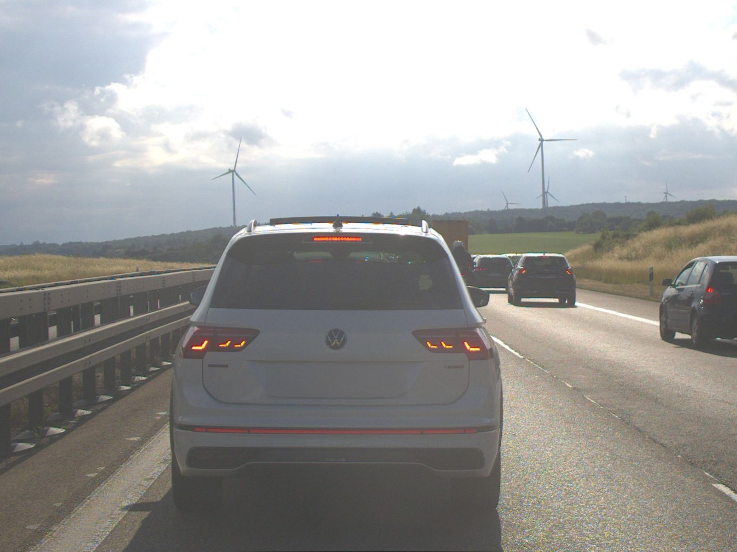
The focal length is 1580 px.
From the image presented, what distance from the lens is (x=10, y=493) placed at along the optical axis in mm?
9926

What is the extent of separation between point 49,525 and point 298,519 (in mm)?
1384

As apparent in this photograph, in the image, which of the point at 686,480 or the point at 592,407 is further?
the point at 592,407

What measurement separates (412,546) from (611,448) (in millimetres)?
4133

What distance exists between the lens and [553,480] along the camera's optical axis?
10.3 m

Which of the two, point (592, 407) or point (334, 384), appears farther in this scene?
point (592, 407)

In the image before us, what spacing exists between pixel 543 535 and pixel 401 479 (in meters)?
0.96

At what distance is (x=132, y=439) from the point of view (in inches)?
484

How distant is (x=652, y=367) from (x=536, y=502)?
35.1 ft

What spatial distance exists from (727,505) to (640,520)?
0.68 meters

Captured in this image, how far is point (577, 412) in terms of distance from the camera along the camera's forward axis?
1447cm

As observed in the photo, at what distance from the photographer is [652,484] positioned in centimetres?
1023

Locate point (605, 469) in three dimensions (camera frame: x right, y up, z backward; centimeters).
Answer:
(161, -131, -1072)

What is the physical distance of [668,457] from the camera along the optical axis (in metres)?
11.5

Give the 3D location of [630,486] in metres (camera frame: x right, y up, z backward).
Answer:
(1.68, -1.34, -10.09)

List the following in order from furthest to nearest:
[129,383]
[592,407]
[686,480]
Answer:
[129,383] → [592,407] → [686,480]

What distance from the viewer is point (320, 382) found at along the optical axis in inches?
315

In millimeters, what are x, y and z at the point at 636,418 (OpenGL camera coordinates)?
(2365, -1249, -13964)

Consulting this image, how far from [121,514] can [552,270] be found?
35.0 metres

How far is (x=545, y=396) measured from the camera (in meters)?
15.9

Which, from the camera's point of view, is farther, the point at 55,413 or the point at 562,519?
the point at 55,413

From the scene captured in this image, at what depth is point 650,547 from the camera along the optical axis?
26.5 feet

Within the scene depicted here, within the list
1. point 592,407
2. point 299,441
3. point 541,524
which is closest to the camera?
point 299,441
